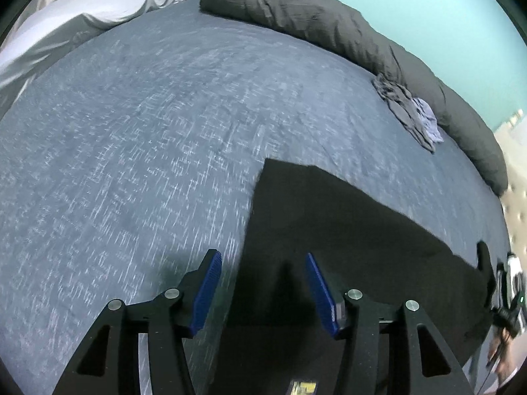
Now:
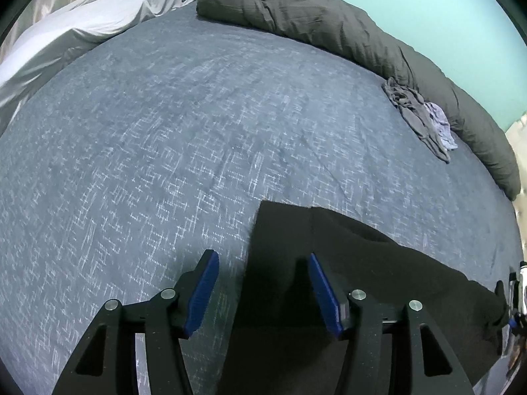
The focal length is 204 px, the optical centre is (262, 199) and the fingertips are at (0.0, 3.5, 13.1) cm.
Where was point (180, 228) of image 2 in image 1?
[193, 181]
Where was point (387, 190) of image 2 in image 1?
[373, 166]
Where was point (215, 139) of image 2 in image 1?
[223, 112]
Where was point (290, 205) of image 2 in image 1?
[289, 163]
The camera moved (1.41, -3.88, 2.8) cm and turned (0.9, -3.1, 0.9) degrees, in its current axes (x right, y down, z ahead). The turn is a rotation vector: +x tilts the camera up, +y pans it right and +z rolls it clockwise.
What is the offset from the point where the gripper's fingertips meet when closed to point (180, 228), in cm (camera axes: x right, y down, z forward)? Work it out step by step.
Same point in image 1: (193, 181)
Lens distortion: small
Corrected for the turn = (193, 181) rotated by (-0.9, 3.1, -0.9) degrees = (205, 185)
Disparity in y = 185 - 228 = -43 px
Pixels from centre = 185 - 199 = -14 px
Depth = (focal length × move down - pixels from centre × move ahead) / disparity = (204 × (-3.88) - (-14) × 2.8) / (-43) = (-791.52 - (-39.2)) / (-43) = -752.32 / (-43) = 17.5 cm
Right of the camera ≈ -7.5 cm
Down from the camera ≈ 2.7 cm
Offset = (right, down, depth) - fingertips = (-7.5, 2.7, 17.5) - (0.0, 3.5, 13.1) = (-7.5, -0.8, 4.4) cm
Between the fingers? no
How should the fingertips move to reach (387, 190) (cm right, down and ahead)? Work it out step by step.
Same point in image 1: (373, 166)
Lens distortion: too large to triangulate
Depth by eye ≈ 25.1 cm
Right of the camera ≈ 17.8 cm
Down from the camera ≈ -1.3 cm
Offset = (right, down, depth) - fingertips = (17.8, -1.3, 25.1) - (0.0, 3.5, 13.1) = (17.8, -4.8, 12.0) cm
Between the fingers? no
